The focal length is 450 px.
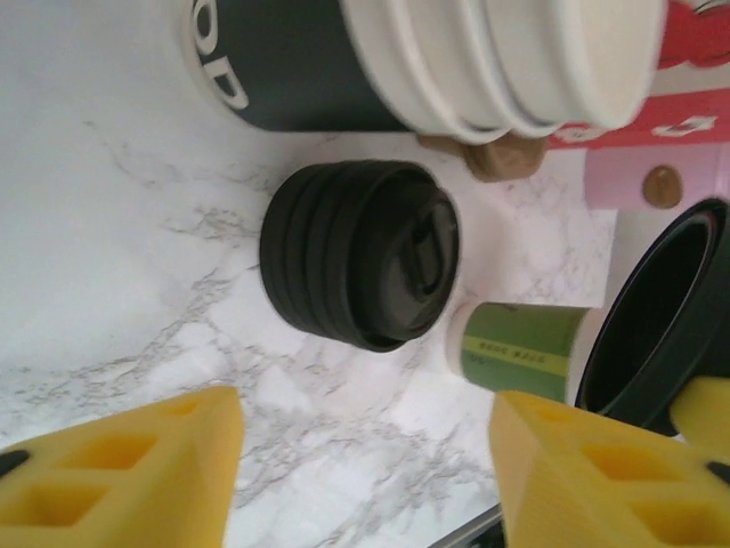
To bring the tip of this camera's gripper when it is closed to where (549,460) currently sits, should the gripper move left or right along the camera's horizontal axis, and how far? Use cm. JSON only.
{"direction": "right", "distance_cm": 2.7}

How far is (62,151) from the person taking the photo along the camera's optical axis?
0.143 metres

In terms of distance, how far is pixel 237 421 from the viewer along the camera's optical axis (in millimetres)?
93

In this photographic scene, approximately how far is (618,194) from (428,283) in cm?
46.2

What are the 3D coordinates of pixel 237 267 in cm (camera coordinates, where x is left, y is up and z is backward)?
(5.6, 0.2, -19.7)

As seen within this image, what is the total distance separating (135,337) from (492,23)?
0.510 ft

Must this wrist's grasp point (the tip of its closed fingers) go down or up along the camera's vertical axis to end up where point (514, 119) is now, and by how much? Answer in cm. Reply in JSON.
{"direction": "up", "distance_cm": 6.6}

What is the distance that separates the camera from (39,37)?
136mm

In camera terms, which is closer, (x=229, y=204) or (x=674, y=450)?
(x=674, y=450)

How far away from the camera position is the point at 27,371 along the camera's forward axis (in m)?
0.143

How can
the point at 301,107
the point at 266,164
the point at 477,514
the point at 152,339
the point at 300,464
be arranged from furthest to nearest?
the point at 477,514
the point at 300,464
the point at 266,164
the point at 152,339
the point at 301,107

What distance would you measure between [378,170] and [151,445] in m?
0.142

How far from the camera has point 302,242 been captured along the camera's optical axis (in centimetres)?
18.8

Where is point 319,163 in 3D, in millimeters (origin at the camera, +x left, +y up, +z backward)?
(21, 52, -215)

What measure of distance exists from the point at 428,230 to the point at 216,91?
101mm

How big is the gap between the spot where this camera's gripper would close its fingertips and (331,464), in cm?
18.4

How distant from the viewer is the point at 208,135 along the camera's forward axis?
18.1cm

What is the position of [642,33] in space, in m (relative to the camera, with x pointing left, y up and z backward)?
(-0.074, 0.063, -0.117)

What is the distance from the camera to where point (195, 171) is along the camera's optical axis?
0.584ft

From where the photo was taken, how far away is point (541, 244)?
47.5cm

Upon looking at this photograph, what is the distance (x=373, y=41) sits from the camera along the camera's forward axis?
10.5 centimetres

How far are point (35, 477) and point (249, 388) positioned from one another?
0.153m

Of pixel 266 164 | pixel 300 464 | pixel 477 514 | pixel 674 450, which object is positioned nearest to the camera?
pixel 674 450

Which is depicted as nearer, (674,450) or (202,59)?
(674,450)

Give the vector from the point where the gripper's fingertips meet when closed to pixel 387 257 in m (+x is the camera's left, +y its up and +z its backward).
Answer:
(-0.008, 0.035, -0.081)

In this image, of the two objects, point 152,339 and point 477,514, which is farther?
point 477,514

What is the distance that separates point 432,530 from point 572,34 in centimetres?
37.9
